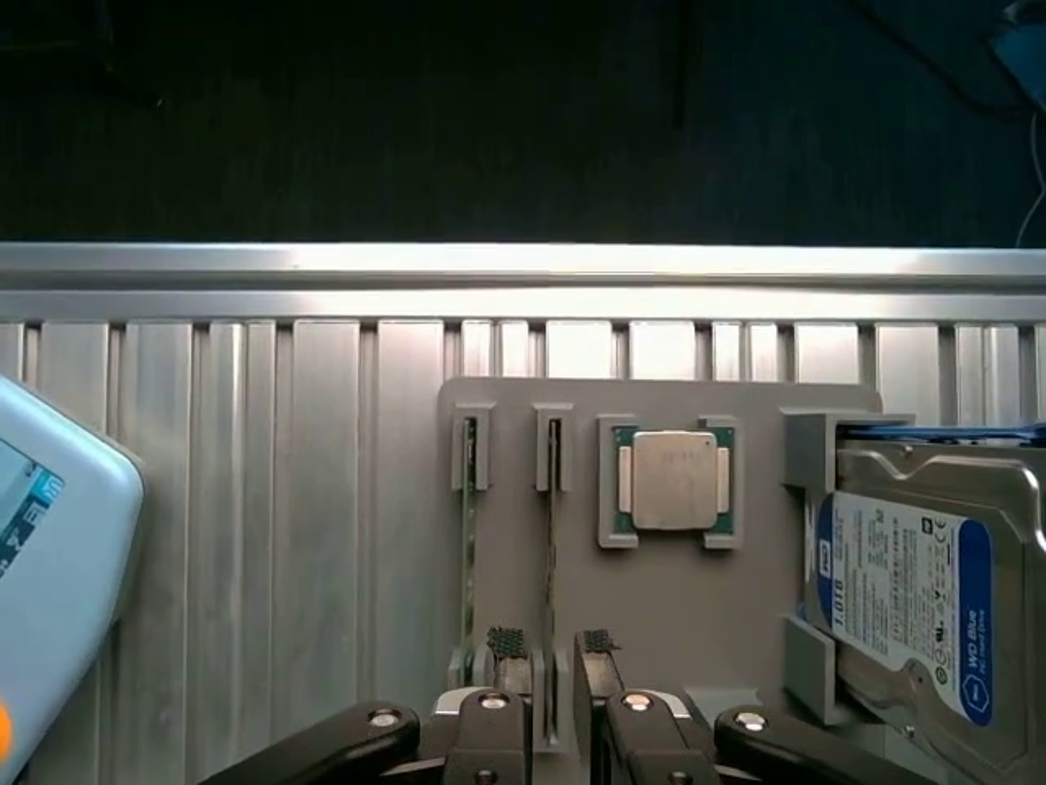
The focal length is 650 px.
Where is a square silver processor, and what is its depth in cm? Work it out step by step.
Location: (674, 462)
Edges: (674, 432), (674, 530)
Span in the image = 530 - 432 = 98 px
Real span ≈ 4.3 cm
Depth = focal length * real span / span in the image = 650 * 4.3 / 98 = 28.5 cm
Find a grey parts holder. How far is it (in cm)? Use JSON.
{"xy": [692, 604], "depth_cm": 29.4}
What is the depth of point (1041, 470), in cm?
16.5
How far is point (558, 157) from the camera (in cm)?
115.5
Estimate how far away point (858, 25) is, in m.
1.20
